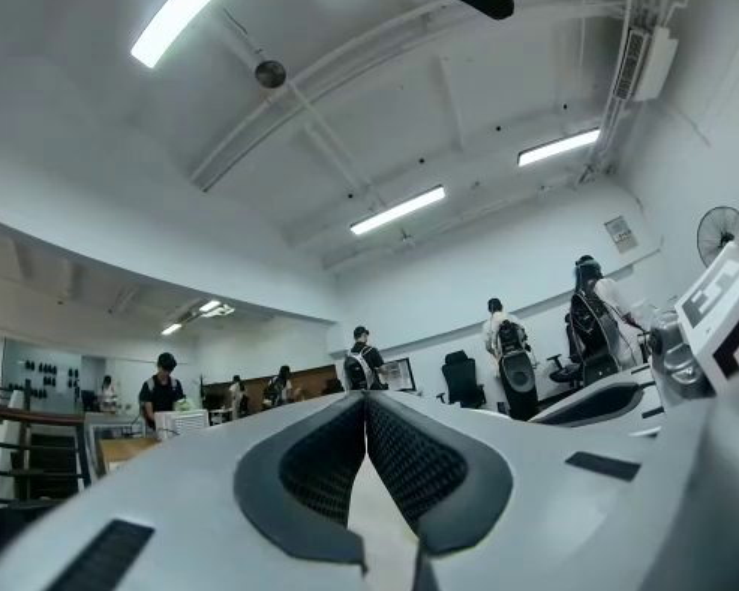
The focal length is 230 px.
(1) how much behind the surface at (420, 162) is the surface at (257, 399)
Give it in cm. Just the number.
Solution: 181
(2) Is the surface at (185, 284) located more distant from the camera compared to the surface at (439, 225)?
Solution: No.
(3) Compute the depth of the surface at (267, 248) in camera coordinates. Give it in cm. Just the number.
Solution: 283
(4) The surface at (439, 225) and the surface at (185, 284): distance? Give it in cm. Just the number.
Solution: 334
